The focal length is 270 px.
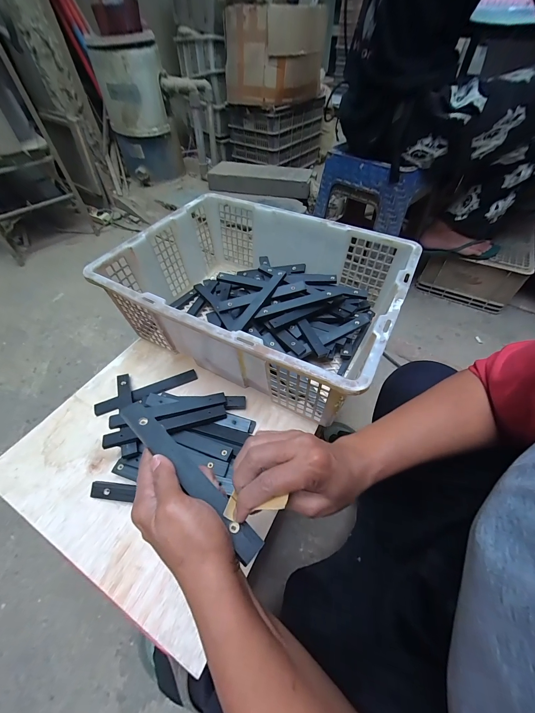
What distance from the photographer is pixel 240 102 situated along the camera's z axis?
1526 millimetres

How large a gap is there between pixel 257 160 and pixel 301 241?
1570mm

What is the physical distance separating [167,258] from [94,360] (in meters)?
0.573

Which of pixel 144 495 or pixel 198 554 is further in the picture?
pixel 144 495

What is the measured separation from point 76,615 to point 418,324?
1.272 m

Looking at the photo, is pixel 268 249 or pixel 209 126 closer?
pixel 268 249

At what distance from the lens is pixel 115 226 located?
4.763ft

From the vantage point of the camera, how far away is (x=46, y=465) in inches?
16.06

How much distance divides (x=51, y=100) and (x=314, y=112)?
1.496m

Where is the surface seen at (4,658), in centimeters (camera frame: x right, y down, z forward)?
(-49.7, 57.1, 51.5)

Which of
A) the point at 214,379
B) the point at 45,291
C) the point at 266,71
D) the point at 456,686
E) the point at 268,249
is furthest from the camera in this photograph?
the point at 266,71

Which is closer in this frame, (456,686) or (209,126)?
(456,686)

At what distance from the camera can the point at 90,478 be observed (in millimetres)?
397

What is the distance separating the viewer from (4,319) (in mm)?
1049

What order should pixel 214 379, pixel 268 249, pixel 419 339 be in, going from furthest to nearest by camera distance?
pixel 419 339 > pixel 268 249 > pixel 214 379

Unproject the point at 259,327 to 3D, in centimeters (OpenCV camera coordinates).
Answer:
(-1.5, -5.5, 51.8)

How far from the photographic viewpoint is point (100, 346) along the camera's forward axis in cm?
96.5

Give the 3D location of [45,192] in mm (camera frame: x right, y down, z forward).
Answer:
(-1155, -854, 1414)

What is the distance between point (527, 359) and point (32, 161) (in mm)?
1660

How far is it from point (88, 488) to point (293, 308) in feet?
1.405

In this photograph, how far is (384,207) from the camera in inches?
32.11

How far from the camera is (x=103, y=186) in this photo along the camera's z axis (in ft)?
4.706

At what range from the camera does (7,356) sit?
944 millimetres
